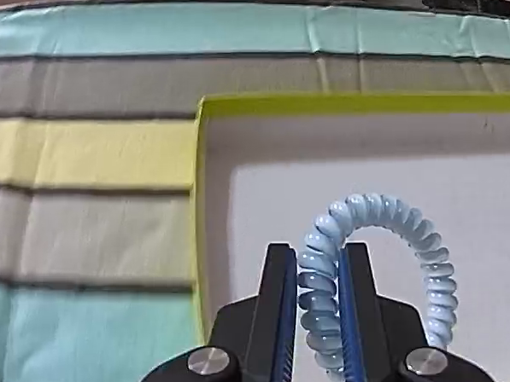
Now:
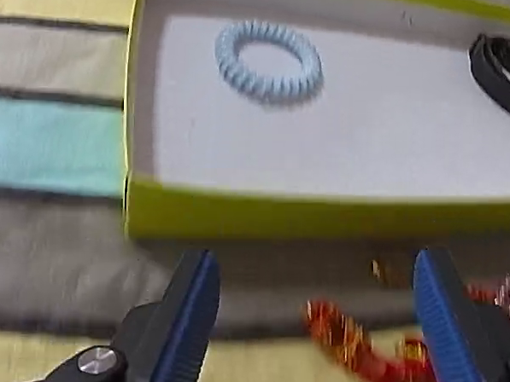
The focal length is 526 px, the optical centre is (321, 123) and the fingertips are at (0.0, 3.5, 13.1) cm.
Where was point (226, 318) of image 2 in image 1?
out of view
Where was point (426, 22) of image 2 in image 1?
[509, 126]
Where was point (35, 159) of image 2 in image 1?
[112, 361]
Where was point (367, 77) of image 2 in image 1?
[451, 211]
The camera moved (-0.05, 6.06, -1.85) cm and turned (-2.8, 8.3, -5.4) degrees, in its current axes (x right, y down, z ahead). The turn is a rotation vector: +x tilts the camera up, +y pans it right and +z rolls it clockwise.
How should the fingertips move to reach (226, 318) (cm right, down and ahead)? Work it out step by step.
Same point in image 1: out of view, so can't triangulate
Depth ≈ 17.0 cm
Right of the camera ≈ -3.2 cm
Down from the camera ≈ 6.7 cm
Offset = (right, down, depth) − fingertips = (-3.2, 6.7, 17.0) − (0.0, 3.5, 13.1) = (-3.2, 3.2, 3.9) cm
Would closing now pinch that exact spot? no
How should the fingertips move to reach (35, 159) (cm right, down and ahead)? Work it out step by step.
Same point in image 1: (112, 361)
Lens distortion: too large to triangulate
Depth ≈ 18.4 cm
Right of the camera ≈ -11.2 cm
Down from the camera ≈ 1.4 cm
Offset = (right, down, depth) − fingertips = (-11.2, 1.4, 18.4) − (0.0, 3.5, 13.1) = (-11.2, -2.1, 5.3) cm
Would closing now pinch that exact spot? no
